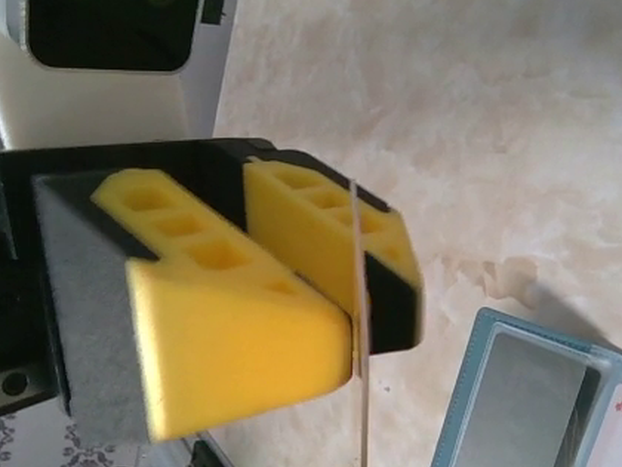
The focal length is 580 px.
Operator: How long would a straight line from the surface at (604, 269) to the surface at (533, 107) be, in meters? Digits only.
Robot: 0.104
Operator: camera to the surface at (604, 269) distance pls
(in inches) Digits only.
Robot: 10.7
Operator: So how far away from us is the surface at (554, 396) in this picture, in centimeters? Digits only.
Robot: 26.9
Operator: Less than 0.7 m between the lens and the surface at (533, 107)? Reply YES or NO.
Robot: YES
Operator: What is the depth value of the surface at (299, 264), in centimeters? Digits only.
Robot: 13.9
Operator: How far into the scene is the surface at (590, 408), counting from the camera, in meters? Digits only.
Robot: 0.257
